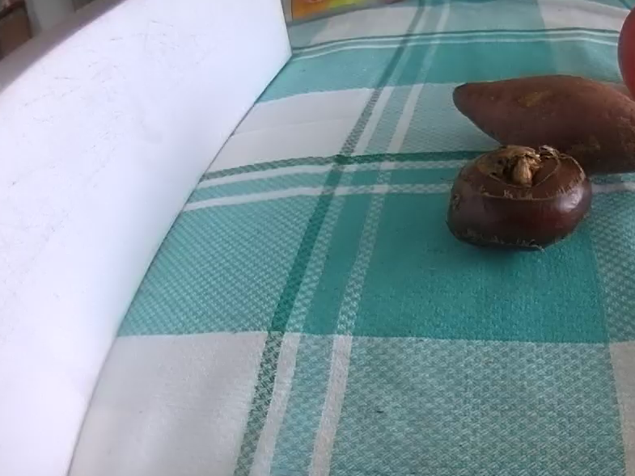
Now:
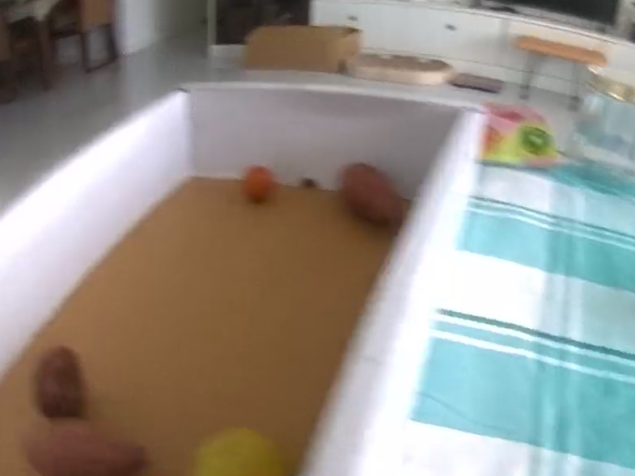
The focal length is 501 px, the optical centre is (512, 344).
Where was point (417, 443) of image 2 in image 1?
[111, 370]
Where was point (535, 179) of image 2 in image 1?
[387, 10]
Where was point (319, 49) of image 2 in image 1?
hidden
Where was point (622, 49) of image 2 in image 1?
out of view
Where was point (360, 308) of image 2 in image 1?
hidden
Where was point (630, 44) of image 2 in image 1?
out of view
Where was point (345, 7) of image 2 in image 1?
out of view
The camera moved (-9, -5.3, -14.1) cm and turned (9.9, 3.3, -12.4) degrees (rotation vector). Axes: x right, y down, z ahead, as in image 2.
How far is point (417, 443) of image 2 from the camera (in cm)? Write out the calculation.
Same point in image 1: (111, 370)
Lens distortion: too large to triangulate
Depth ≈ 26.2 cm
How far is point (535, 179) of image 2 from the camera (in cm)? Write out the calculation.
Same point in image 1: (387, 10)
Lens distortion: too large to triangulate
Depth ≈ 51.6 cm
